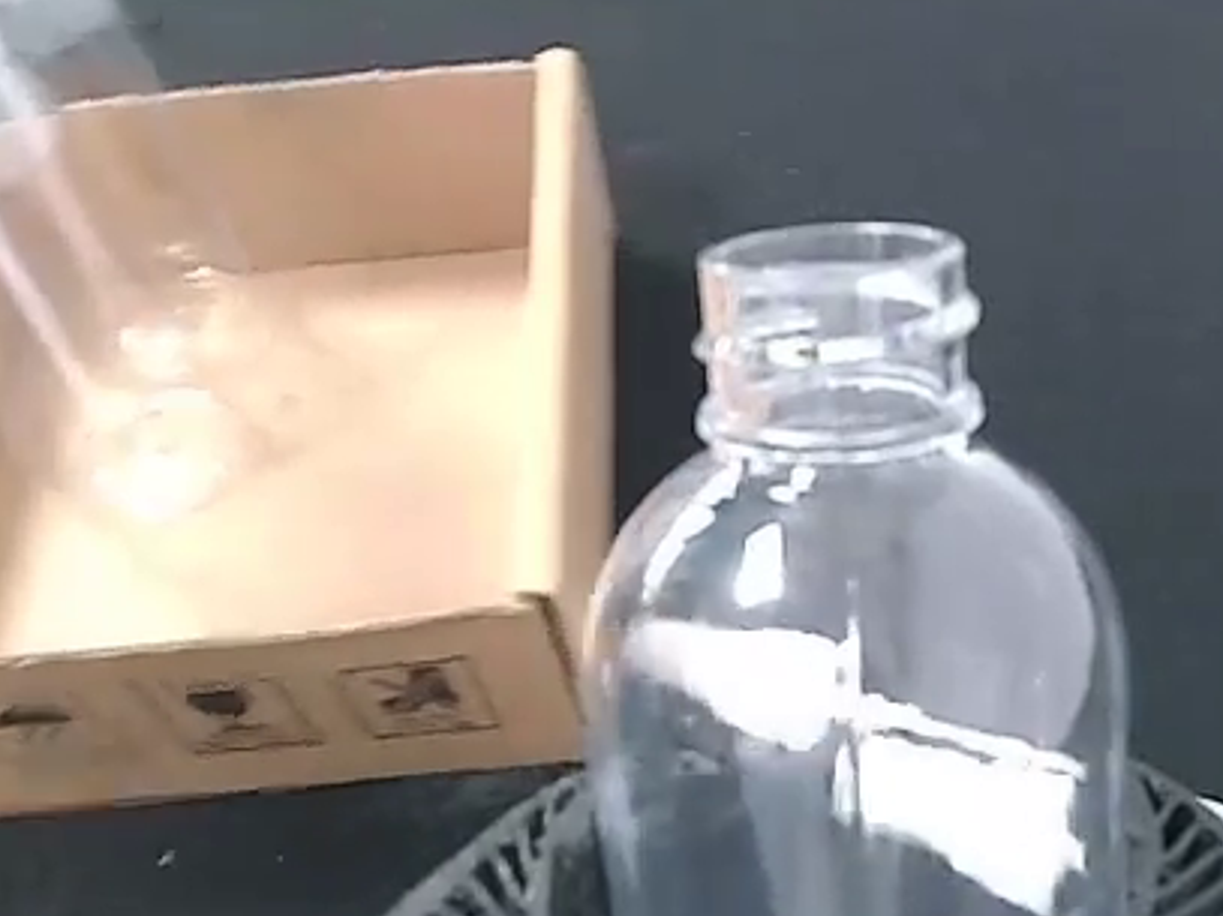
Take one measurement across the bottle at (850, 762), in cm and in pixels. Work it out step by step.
Actual size ≈ 5.4 cm
Edges: (590, 762), (1122, 762)
Size in the image = 1122 − 590 = 532 px
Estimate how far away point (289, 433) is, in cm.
29.4
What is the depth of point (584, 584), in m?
0.237
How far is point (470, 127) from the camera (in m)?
0.300
